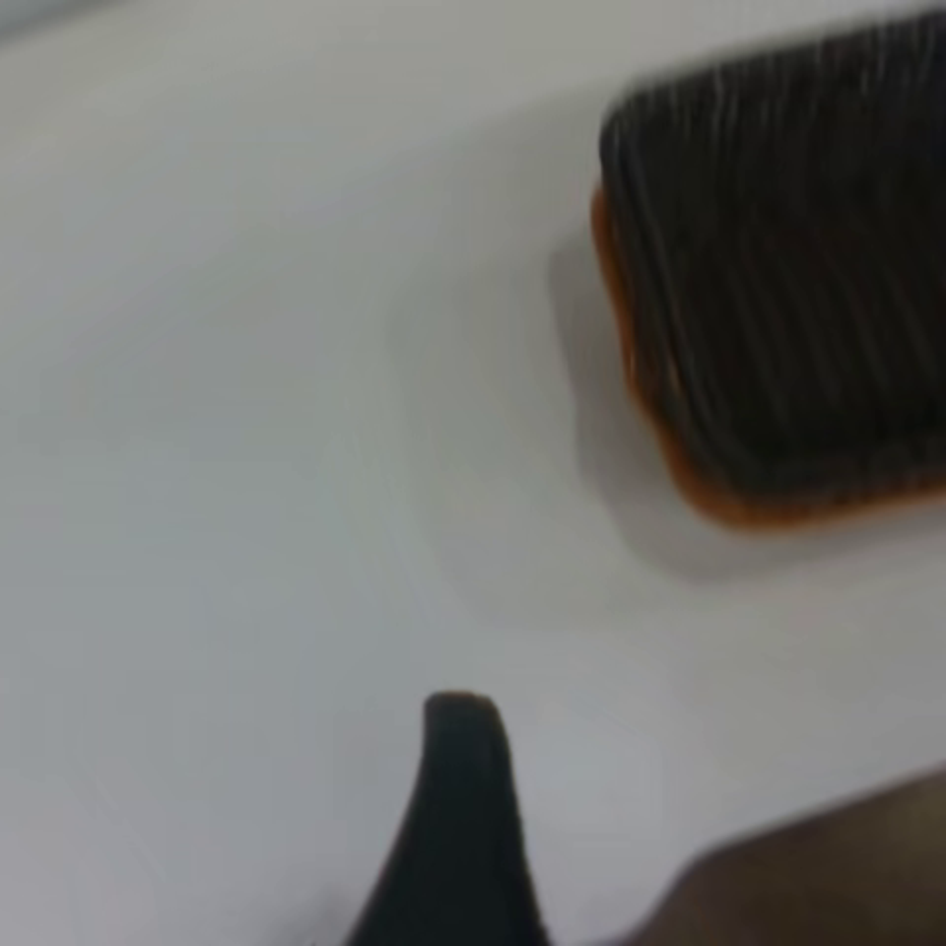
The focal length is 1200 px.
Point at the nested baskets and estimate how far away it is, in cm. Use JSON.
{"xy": [789, 274], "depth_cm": 60.0}
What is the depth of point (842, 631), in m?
0.586
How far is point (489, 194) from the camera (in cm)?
67.9
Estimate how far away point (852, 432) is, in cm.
57.2
